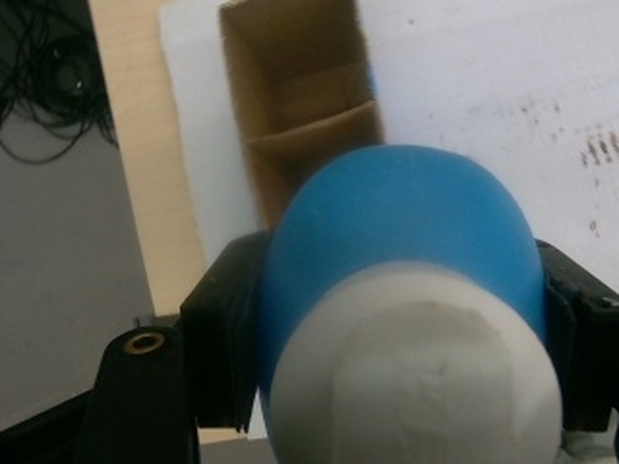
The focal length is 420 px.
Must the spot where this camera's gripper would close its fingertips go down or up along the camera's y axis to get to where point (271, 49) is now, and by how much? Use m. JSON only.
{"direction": "up", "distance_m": 0.171}

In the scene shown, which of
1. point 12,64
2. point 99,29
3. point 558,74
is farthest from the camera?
point 12,64

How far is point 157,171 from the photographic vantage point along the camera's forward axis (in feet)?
1.665

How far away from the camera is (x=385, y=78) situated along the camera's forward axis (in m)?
0.438

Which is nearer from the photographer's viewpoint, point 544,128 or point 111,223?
point 544,128

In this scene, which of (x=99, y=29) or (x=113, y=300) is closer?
(x=99, y=29)

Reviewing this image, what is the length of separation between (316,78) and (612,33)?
302mm

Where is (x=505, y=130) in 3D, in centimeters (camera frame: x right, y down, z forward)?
(20.2, -10.5, 41.5)

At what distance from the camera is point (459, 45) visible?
423 millimetres

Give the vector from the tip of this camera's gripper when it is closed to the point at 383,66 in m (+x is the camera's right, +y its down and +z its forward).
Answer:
(0.060, -0.182, 0.327)

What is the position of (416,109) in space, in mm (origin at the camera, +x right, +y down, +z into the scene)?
(113, -129, 432)

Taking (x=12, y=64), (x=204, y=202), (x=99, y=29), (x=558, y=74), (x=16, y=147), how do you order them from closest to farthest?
(x=558, y=74), (x=204, y=202), (x=99, y=29), (x=12, y=64), (x=16, y=147)

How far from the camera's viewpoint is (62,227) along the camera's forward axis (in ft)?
4.088

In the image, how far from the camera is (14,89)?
3.957 ft

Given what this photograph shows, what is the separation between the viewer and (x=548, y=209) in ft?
1.339

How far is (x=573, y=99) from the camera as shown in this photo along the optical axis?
40.1 centimetres

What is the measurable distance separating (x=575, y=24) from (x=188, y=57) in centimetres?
41.7

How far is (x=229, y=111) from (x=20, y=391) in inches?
49.83

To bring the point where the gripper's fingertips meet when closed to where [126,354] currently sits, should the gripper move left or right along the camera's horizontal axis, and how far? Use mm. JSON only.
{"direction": "left", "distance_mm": 48}

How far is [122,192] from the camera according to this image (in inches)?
47.41

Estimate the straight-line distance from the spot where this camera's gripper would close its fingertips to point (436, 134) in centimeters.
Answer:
35.4

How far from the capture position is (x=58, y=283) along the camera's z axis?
125.5cm

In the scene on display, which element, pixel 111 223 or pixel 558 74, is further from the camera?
pixel 111 223

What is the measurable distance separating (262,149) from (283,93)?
0.161m

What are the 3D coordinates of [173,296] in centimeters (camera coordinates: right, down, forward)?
(-16.0, 7.7, 50.9)

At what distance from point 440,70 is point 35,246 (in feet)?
4.152

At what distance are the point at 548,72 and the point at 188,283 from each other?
0.455 meters
